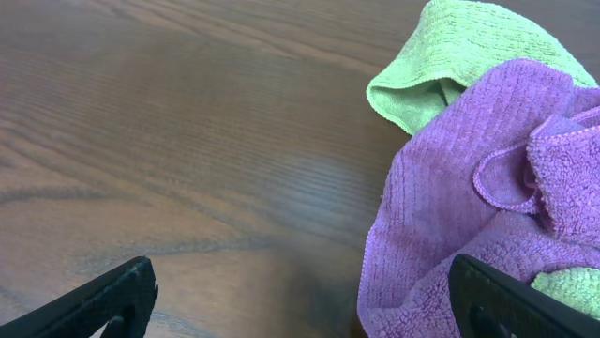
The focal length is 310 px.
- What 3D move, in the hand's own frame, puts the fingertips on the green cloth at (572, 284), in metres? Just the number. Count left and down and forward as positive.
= -0.14, 0.05, 0.05
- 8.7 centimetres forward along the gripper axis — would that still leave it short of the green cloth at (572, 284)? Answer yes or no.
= No
